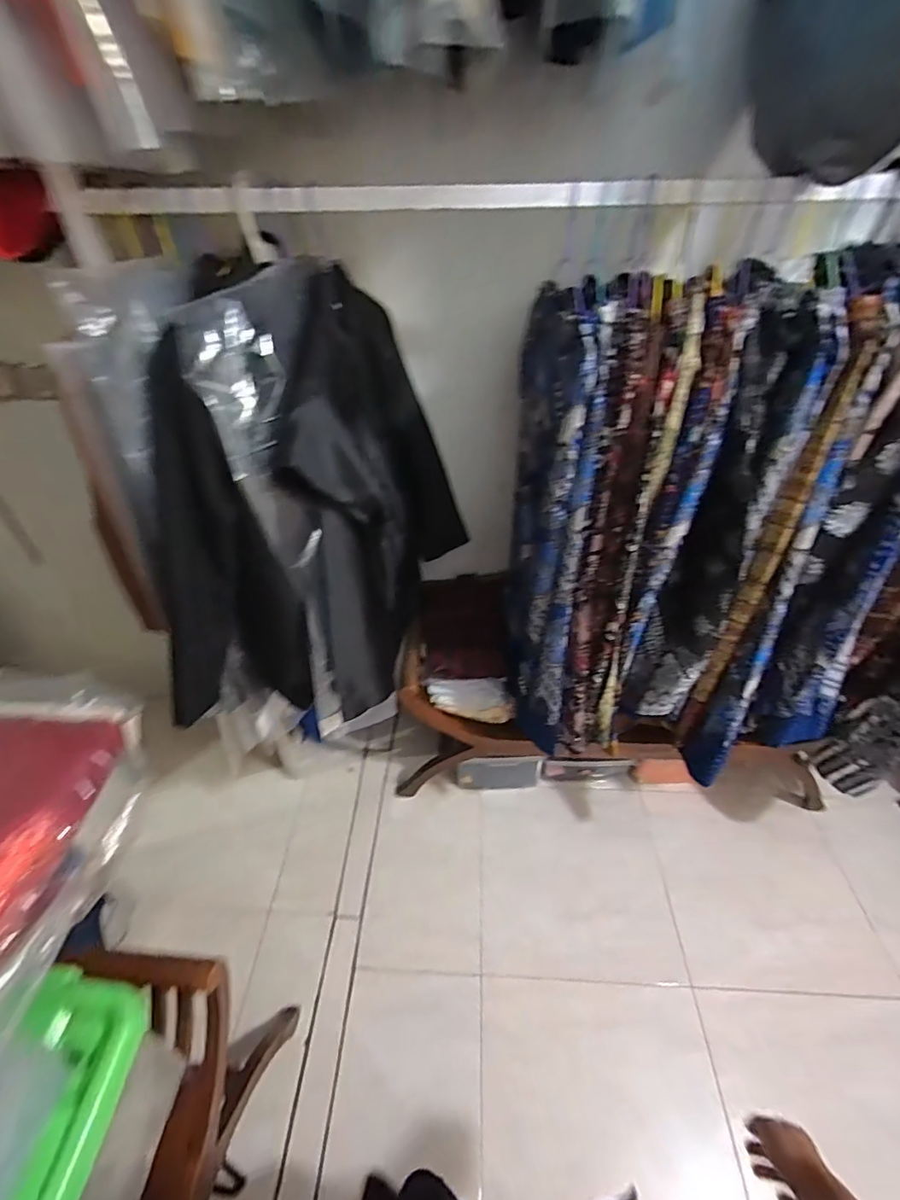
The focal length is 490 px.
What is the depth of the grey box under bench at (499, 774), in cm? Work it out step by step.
Endpoints: (455, 775), (541, 773)
True span ≈ 27.3 cm
Apparent span = √((541 - 455)² + (775 - 773)²) = 86 px
Depth = focal length × true span / apparent span = 490 × 27.3 / 86 = 155.5 cm
